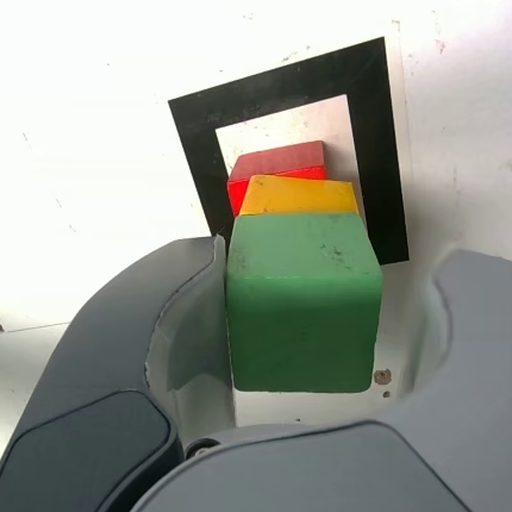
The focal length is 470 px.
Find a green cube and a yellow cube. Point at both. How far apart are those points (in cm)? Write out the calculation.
Green cube: pixel (304, 275), depth ≈ 11.4 cm
Yellow cube: pixel (273, 194), depth ≈ 16.6 cm
Gap in the image plane ≈ 3.0 cm
Depth gap = 16.6 - 11.4 = 5.2 cm
Straight-line distance = sqrt(gap in the image plane^2 + depth gap^2) = sqrt(3.0^2 + 5.2^2) = 6.0 cm
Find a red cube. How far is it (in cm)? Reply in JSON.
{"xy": [301, 160], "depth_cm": 19.5}
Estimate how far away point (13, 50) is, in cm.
21.6
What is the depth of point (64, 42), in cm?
21.1
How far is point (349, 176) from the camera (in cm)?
22.1
